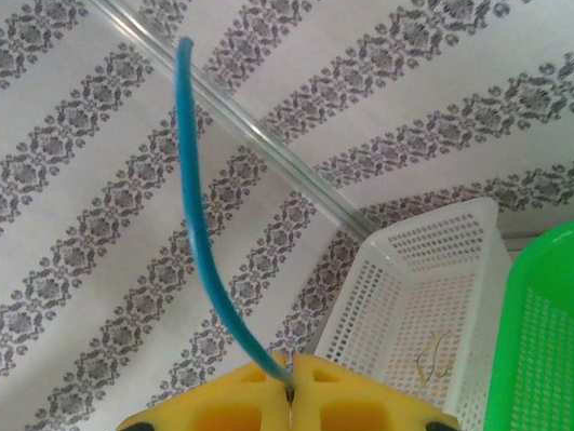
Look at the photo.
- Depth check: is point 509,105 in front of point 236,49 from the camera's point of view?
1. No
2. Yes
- 2. Yes
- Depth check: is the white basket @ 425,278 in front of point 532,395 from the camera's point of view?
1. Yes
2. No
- 2. No
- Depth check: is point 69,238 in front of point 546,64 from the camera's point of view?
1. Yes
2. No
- 2. No
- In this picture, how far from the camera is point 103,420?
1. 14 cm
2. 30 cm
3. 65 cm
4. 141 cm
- 3. 65 cm
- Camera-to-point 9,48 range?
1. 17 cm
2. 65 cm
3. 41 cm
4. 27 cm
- 2. 65 cm
